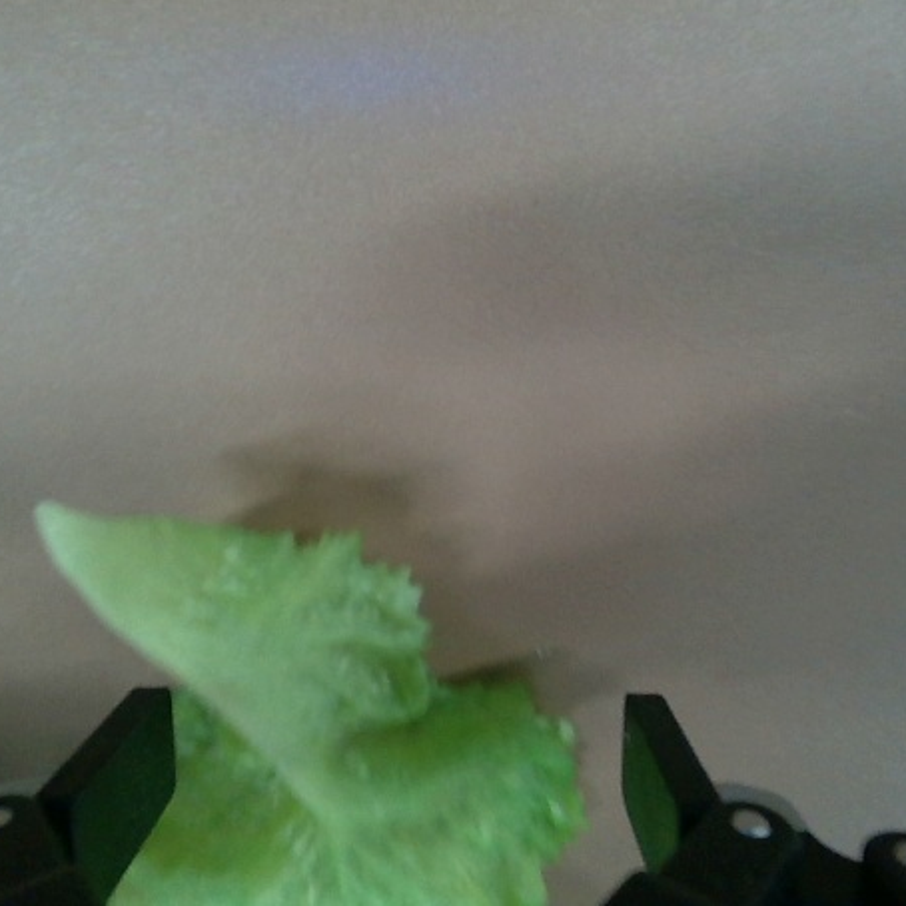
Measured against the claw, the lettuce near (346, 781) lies left.
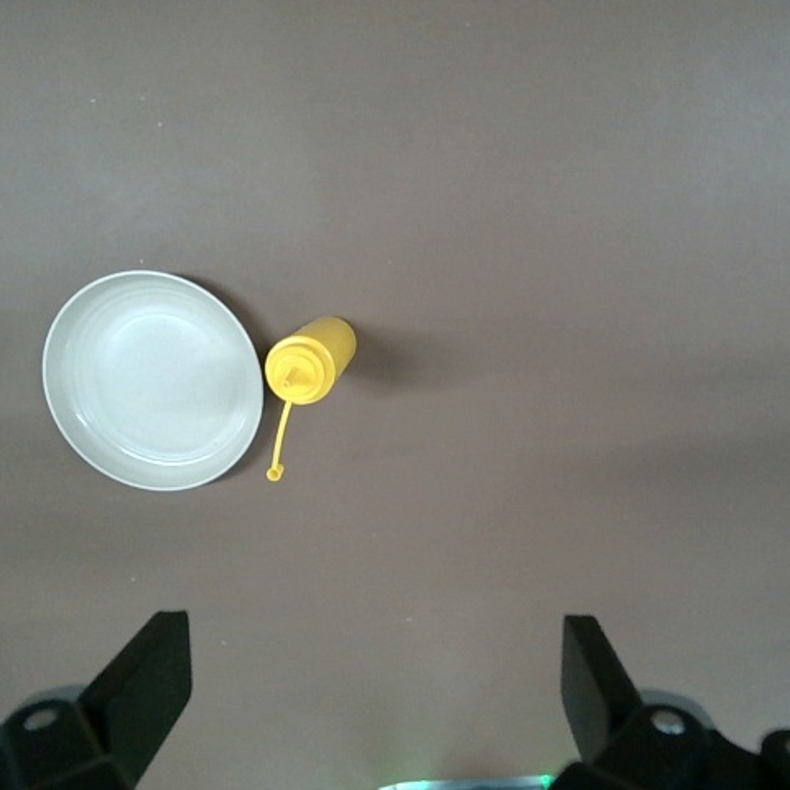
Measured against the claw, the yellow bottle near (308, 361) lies left.
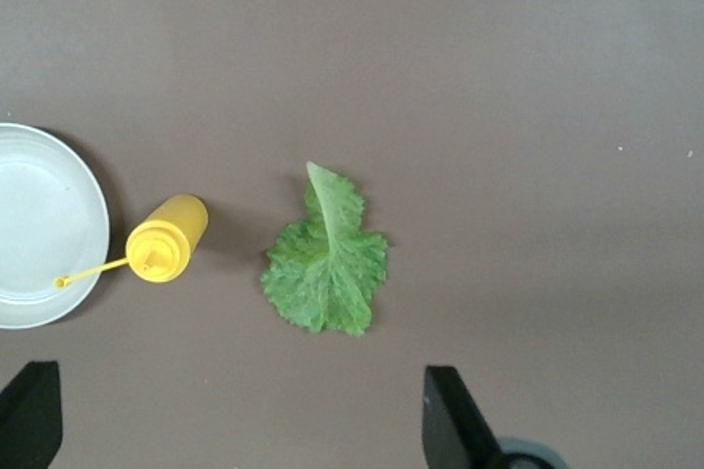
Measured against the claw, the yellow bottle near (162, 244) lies left.
